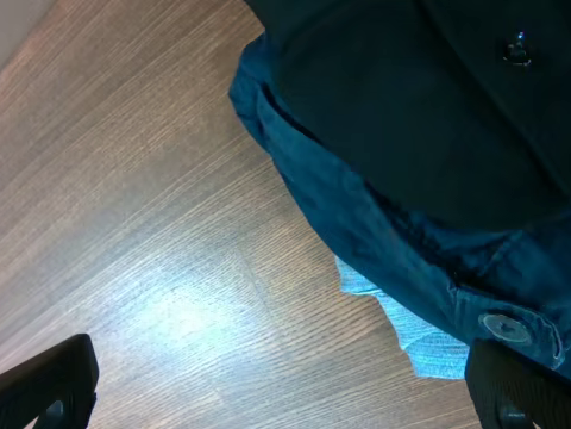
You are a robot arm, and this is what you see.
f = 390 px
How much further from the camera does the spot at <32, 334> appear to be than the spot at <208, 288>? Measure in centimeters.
around 8.2 cm
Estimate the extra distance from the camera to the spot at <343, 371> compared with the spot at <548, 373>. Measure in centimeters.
around 19.8 cm
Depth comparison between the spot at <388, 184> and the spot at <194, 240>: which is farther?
the spot at <194, 240>
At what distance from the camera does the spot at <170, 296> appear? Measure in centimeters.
around 32.1 cm
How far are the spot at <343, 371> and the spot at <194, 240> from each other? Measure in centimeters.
around 15.0 cm
